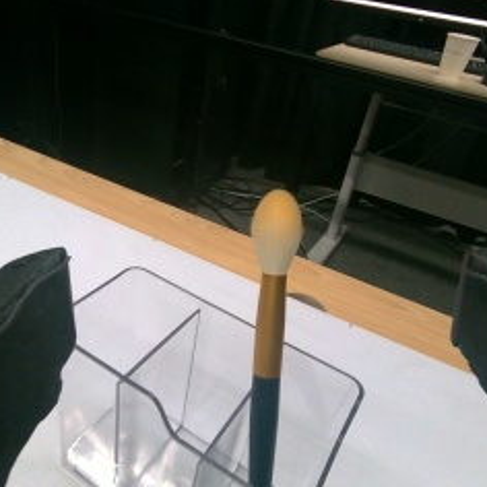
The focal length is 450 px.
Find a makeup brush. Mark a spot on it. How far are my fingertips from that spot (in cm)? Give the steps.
Where the fingertips would meet: pixel (257, 265), depth ≈ 11.2 cm
Makeup brush: pixel (271, 333), depth ≈ 19.1 cm
Forward = object depth − fingertip depth = 19.1 − 11.2 = 7.9 cm
Right of the fingertips ≈ 1.2 cm
Down from the fingertips ≈ 3.4 cm
Straight-line distance = √(forward² + right² + down²) = √(7.9² + 1.2² + 3.4²) = 8.7 cm
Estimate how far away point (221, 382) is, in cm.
24.1
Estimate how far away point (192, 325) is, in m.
0.223
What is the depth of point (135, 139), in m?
1.648
